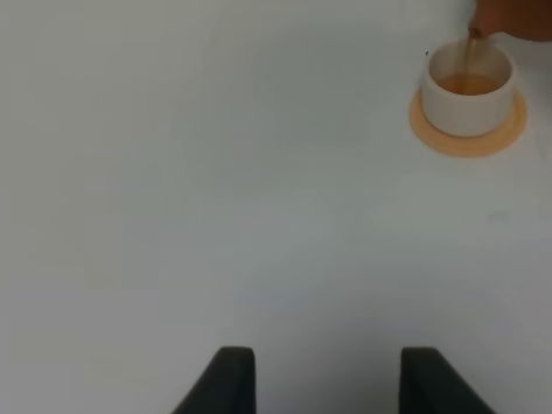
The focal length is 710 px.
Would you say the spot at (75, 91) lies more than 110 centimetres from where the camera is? Nope.
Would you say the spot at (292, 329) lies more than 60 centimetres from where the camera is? Nope.
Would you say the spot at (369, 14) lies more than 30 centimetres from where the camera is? Yep.
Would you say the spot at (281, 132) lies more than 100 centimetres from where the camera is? Nope.
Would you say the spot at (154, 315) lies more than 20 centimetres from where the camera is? Yep.
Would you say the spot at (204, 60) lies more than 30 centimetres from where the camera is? Yep.
